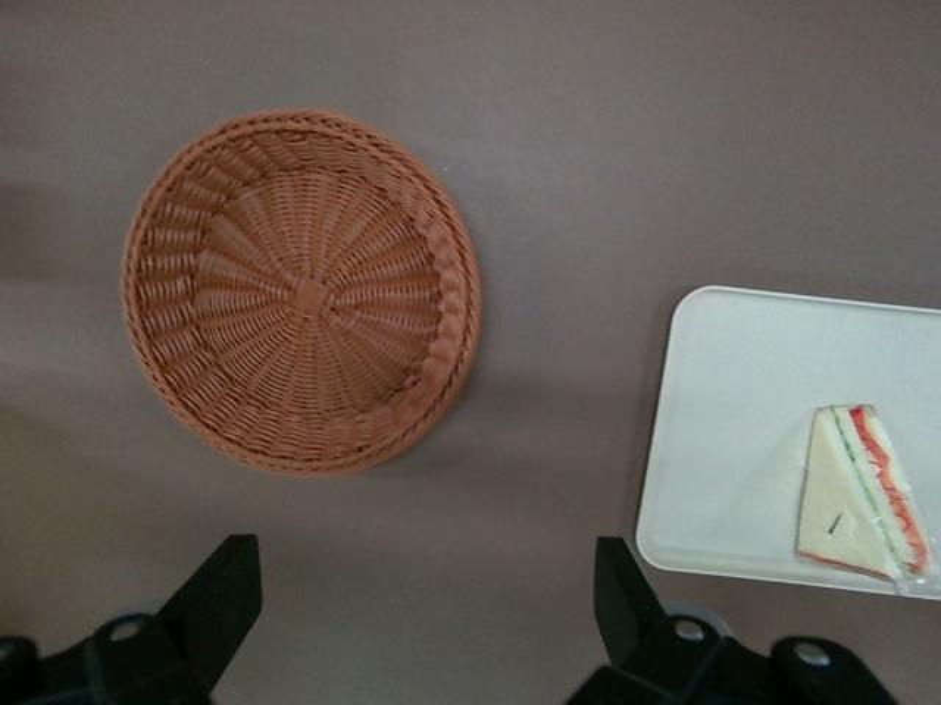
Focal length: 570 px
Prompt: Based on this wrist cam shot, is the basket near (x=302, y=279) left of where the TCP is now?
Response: yes

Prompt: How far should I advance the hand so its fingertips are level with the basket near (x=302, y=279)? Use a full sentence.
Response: In the pointing direction, the distance still to close between the jaws and the basket near (x=302, y=279) is 34.1 cm.

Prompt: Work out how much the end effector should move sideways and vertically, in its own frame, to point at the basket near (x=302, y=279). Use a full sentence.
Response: The in-plane displacement from the gripper axis to the basket near (x=302, y=279) amounts to 13.4 cm left and 6.6 cm up.

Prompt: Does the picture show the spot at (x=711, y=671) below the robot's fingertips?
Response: Yes.

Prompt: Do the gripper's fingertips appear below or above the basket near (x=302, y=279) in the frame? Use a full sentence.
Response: The gripper's fingertips appear below the basket near (x=302, y=279) in the frame.

